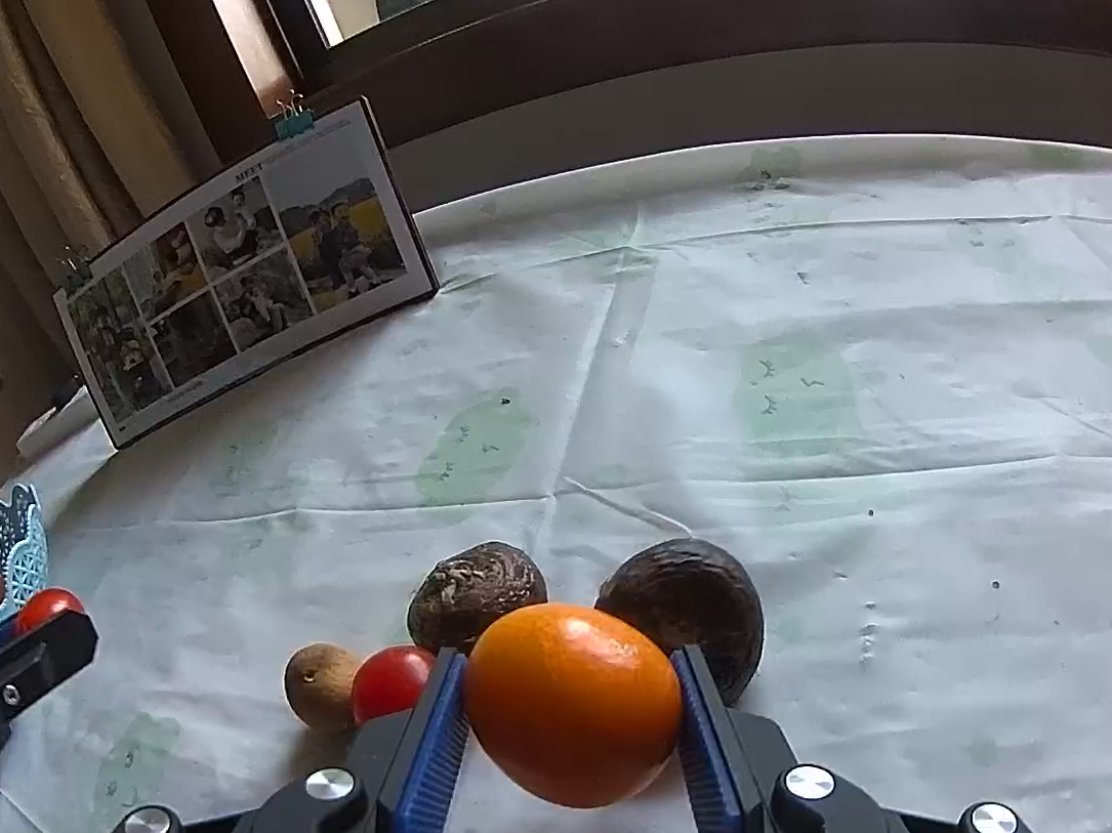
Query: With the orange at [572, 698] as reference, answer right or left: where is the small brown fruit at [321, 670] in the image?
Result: Left.
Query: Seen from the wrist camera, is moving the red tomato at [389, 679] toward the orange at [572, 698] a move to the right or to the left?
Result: Right.
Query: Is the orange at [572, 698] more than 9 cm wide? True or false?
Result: False.
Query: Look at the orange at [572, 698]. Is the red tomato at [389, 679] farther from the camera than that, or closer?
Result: Farther.
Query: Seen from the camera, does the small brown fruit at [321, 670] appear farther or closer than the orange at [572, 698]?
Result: Farther.
